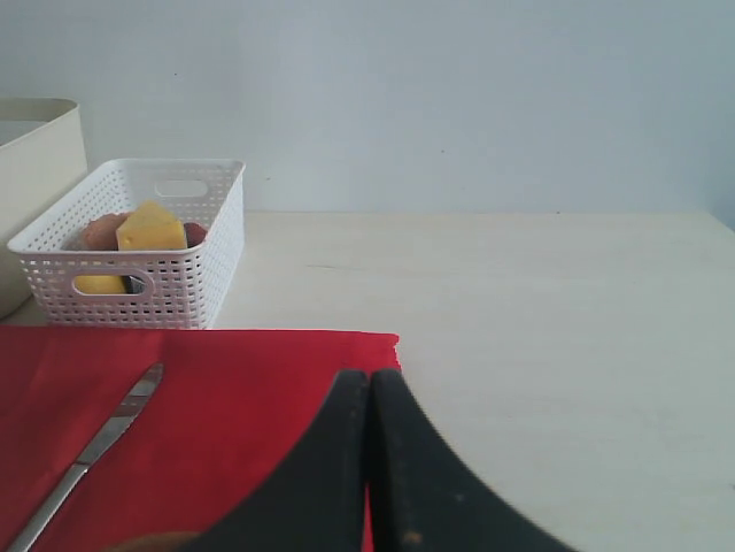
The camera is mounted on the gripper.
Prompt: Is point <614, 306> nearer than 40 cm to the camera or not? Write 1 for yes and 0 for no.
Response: 0

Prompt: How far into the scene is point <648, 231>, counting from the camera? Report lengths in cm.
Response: 66.7 cm

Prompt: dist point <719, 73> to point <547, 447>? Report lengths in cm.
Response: 47.8 cm

